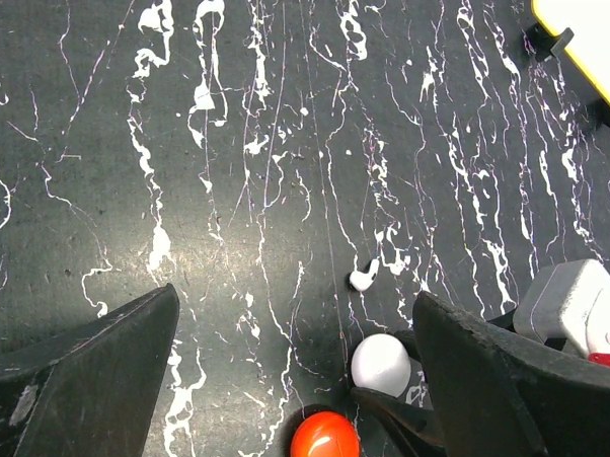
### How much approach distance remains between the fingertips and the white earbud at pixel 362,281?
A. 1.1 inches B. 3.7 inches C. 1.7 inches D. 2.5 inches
B.

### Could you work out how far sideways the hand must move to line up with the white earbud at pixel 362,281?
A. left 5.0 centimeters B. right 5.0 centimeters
B.

